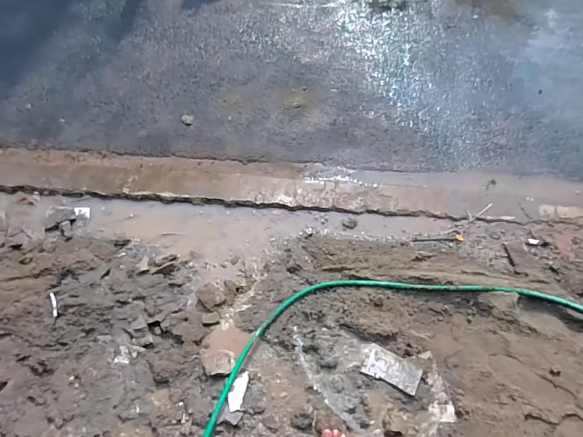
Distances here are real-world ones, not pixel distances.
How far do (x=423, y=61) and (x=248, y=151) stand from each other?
1165 millimetres

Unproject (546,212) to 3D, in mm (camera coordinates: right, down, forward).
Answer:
(1146, -26, 1719)

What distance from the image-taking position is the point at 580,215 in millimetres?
1697

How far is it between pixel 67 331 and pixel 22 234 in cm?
56.0

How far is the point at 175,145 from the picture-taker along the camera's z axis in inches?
76.31

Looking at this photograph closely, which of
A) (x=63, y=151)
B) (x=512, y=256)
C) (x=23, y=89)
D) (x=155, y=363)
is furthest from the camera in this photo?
(x=23, y=89)

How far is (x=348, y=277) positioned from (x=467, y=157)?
90.6 centimetres

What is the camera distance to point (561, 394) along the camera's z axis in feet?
4.146

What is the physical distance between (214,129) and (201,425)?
1.370m

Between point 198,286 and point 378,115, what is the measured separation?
1.261 meters

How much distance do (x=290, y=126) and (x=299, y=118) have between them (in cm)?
7.4

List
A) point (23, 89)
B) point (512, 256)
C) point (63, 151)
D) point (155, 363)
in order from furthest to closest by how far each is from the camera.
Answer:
1. point (23, 89)
2. point (63, 151)
3. point (512, 256)
4. point (155, 363)

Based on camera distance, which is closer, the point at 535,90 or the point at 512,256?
the point at 512,256

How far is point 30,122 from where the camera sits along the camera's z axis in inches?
80.35

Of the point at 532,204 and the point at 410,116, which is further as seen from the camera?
the point at 410,116

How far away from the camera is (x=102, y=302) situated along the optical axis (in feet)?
4.851

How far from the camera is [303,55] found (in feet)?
7.466

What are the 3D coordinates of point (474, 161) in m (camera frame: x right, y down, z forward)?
(0.895, -0.282, 1.876)

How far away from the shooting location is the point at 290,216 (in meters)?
1.741

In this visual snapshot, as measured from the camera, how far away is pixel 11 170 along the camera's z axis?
185.7cm

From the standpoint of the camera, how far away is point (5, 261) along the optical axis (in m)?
1.592

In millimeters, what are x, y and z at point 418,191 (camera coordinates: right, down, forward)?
(594, -126, 1789)

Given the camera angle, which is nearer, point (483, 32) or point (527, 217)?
point (527, 217)
